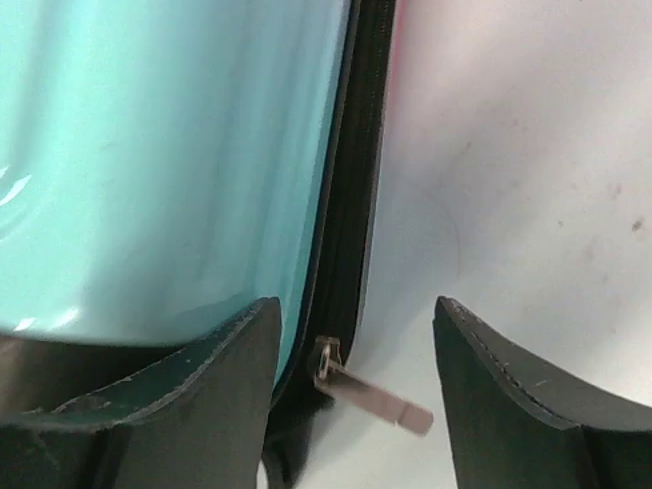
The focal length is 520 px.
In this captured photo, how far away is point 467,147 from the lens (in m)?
0.32

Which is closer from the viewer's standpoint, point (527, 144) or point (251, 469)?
point (251, 469)

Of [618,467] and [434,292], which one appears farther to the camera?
[434,292]

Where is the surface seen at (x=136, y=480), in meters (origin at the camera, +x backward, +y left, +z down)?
(-0.062, 0.022, 0.027)

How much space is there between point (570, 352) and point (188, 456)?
0.876ft

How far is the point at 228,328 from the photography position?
11.6 cm

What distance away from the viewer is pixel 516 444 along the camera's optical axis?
7.1cm

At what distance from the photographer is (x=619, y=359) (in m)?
0.29

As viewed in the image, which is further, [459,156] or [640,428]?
[459,156]

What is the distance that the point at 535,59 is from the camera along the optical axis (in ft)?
1.05

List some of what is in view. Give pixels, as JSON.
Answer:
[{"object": "black zip", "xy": [352, 193]}]

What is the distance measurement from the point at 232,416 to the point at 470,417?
0.150ft

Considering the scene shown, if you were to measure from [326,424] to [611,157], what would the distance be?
231 mm

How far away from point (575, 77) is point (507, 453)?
30.1 centimetres

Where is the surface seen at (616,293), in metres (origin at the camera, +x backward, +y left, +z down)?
(-0.292, -0.167, 0.028)

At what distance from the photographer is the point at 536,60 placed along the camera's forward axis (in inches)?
12.54

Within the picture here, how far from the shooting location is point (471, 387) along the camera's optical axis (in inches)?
3.86

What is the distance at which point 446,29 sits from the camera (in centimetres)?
33.0
